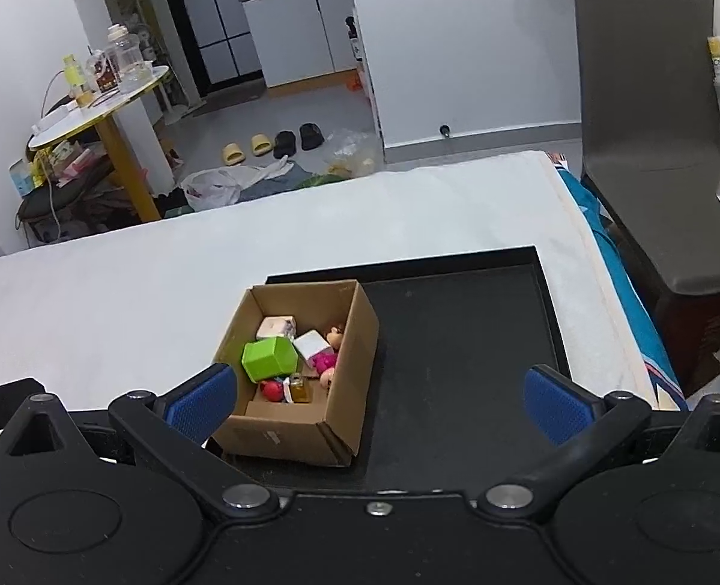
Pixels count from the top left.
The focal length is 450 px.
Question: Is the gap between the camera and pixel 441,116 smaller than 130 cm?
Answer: no

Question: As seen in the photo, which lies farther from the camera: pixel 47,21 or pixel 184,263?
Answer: pixel 47,21

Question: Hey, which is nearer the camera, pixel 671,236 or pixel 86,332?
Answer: pixel 671,236

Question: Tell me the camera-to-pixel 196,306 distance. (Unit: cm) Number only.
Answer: 70.0

